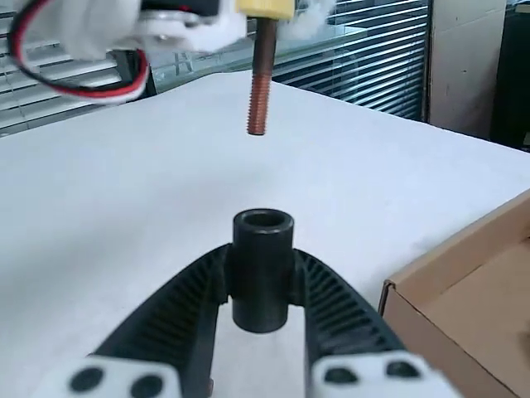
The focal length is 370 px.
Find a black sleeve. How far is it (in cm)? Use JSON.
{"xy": [262, 235], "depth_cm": 11.5}
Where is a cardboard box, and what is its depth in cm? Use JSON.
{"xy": [479, 315], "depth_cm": 22.4}
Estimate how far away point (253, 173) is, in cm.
36.9
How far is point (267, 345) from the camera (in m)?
0.21
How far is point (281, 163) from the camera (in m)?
0.39
